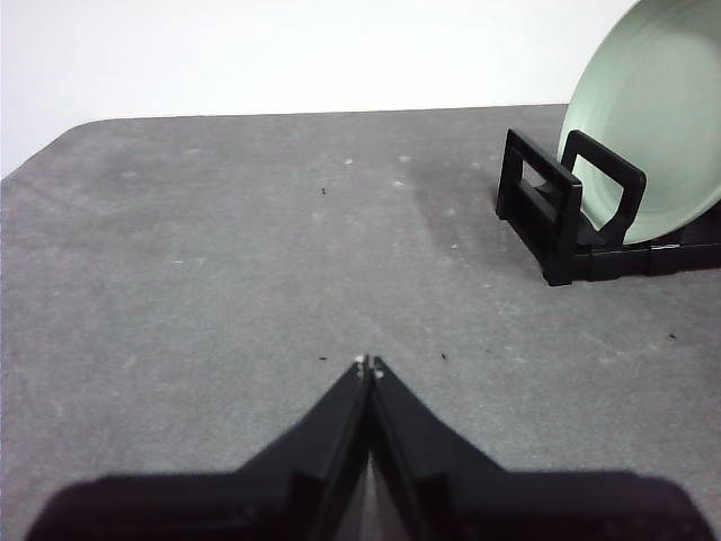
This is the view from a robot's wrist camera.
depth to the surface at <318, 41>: 70 centimetres
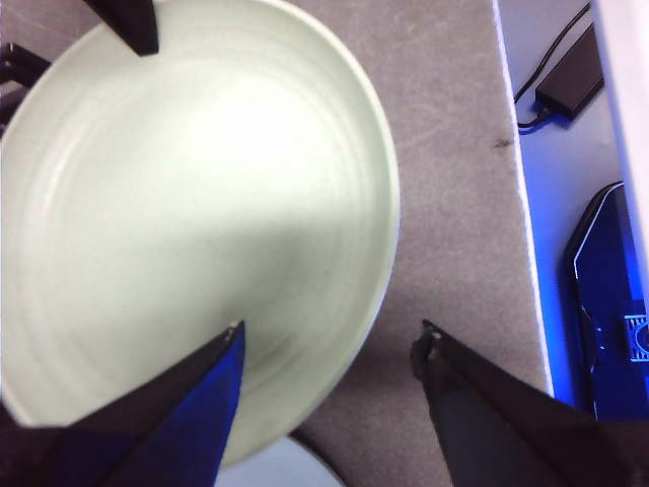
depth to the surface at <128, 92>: 20 centimetres
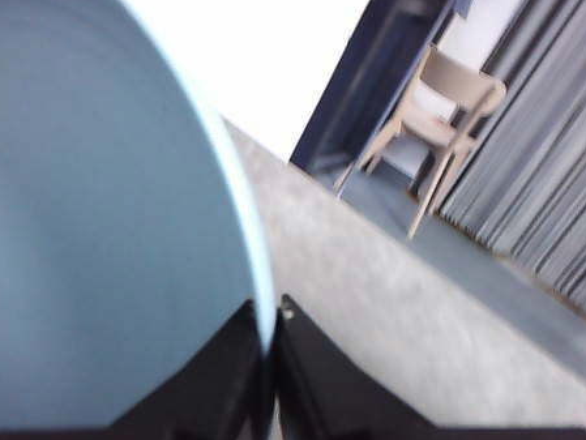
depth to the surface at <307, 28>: 127 centimetres
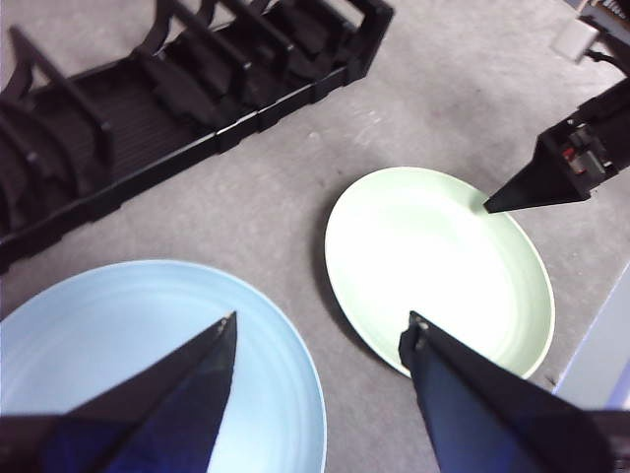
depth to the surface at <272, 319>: 31 centimetres
